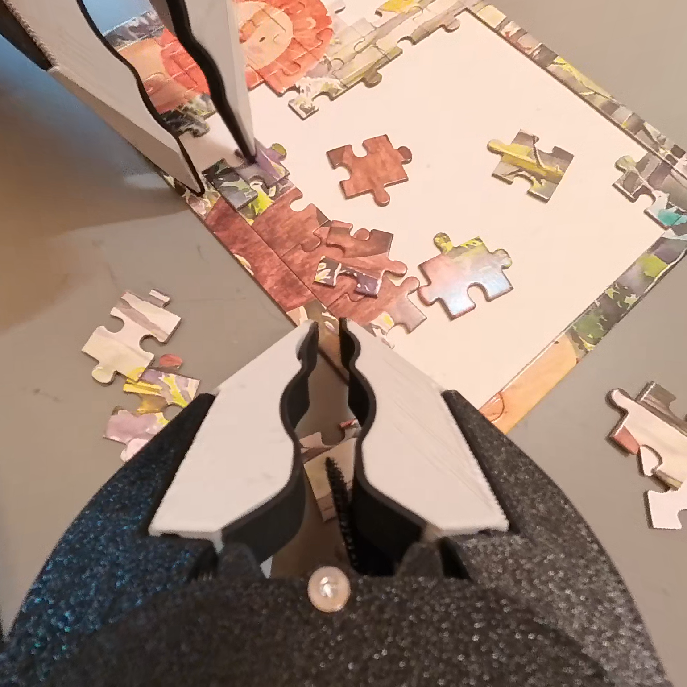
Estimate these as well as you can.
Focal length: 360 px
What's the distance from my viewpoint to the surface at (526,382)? It's 16.1 centimeters away.
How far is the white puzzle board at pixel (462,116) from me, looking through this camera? About 20.3 centimeters from the camera.
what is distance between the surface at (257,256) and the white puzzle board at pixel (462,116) 13.7 centimeters
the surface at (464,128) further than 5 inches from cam yes
